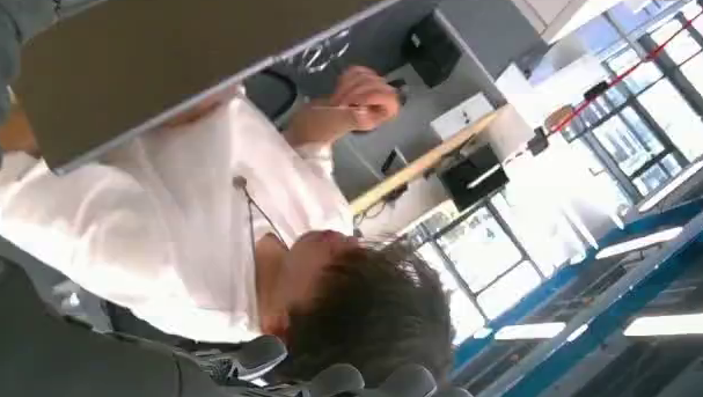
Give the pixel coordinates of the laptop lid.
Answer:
(195, 31)

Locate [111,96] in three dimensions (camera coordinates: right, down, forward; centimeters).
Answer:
(-13.1, -5.6, 27.1)

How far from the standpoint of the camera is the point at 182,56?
284 millimetres

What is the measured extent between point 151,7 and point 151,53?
0.038 meters

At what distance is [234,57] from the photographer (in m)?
0.282

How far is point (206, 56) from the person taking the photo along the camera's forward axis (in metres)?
0.283

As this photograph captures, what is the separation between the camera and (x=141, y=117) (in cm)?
26.5

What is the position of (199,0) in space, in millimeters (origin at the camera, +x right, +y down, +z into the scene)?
(-92, -121, 304)

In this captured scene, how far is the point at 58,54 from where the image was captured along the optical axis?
0.938ft

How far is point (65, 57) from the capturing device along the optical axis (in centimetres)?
28.5

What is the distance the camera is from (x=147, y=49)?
0.287 meters

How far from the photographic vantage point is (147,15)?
0.299 metres
